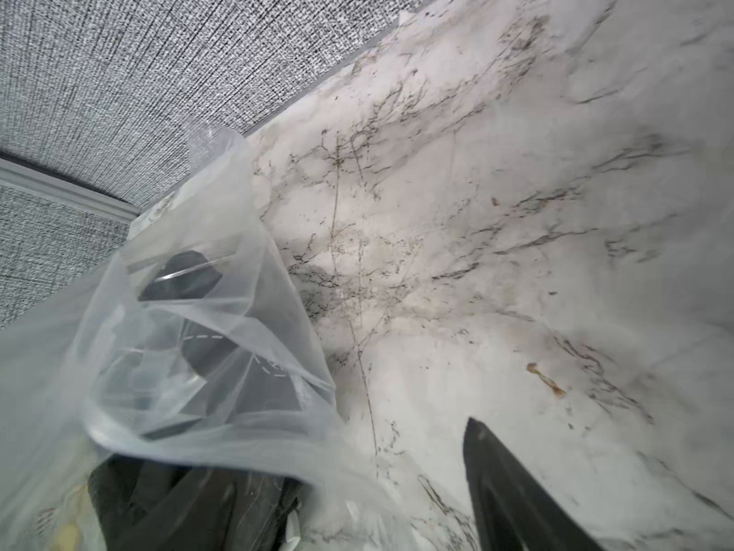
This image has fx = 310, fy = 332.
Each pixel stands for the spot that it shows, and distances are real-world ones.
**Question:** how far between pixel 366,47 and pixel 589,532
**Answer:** About 363 millimeters

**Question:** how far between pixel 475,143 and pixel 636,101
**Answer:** About 79 millimeters

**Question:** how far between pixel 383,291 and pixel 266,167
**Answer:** About 245 millimeters

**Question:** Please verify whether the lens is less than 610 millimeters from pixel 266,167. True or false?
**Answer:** True

